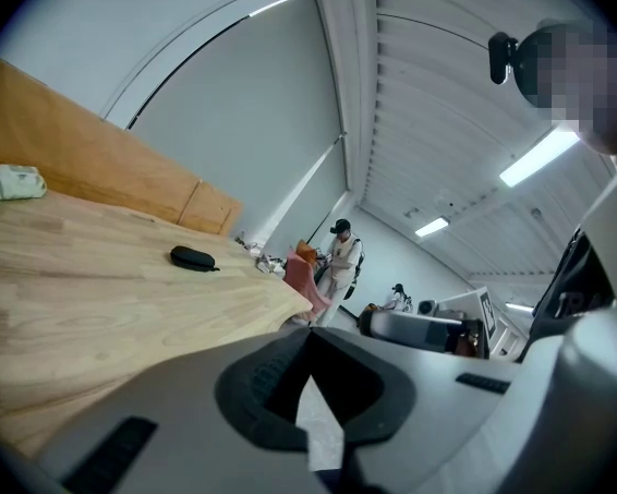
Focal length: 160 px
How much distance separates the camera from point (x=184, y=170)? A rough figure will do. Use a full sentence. From the viewpoint of this photo, point (x=184, y=170) is 63 centimetres away.
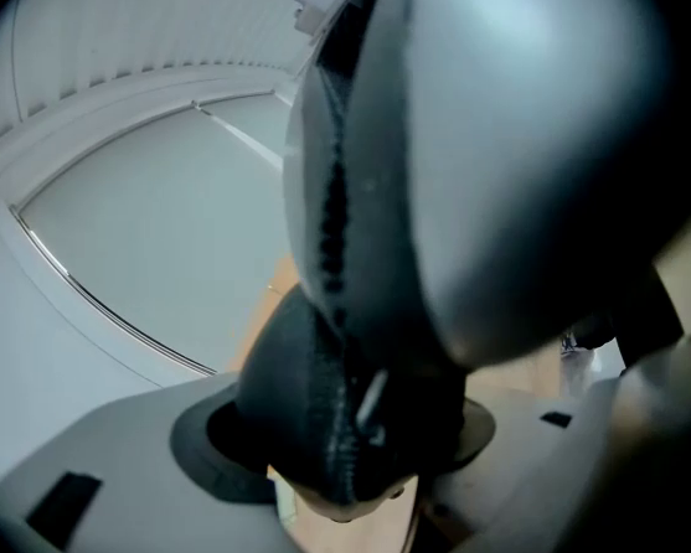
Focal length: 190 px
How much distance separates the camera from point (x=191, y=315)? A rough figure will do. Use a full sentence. From the viewpoint of this photo, point (x=191, y=315) is 68 centimetres away.
